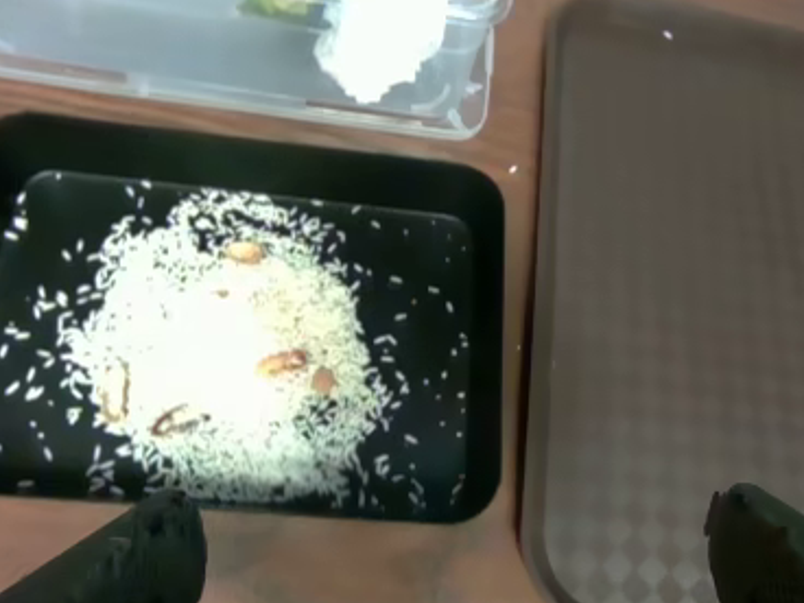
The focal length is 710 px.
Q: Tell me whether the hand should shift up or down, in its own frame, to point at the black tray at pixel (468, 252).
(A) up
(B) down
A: B
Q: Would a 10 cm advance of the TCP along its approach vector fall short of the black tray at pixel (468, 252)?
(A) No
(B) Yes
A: B
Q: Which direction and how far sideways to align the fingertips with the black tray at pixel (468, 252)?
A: right 1.0 cm
